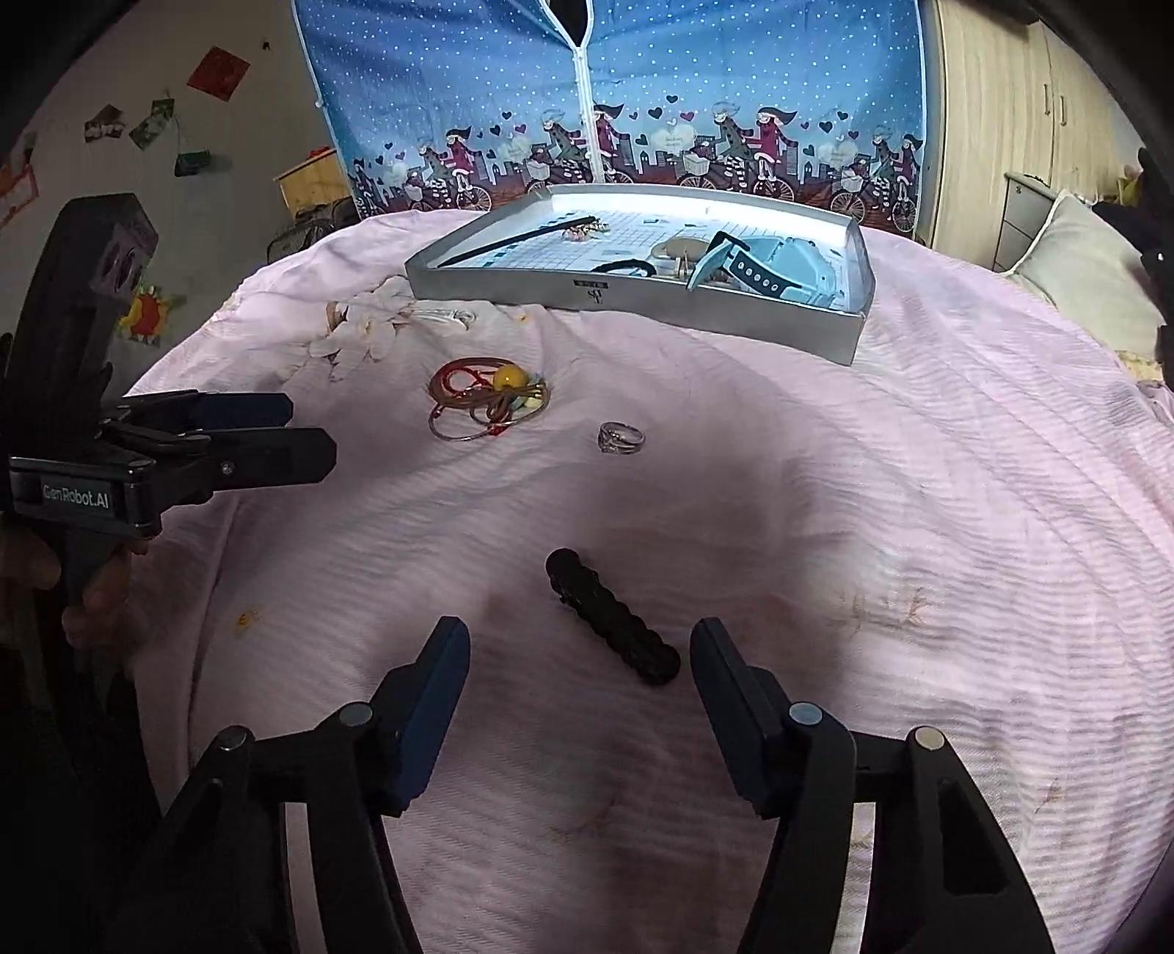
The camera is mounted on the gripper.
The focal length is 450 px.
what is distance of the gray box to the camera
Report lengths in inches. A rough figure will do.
8 inches

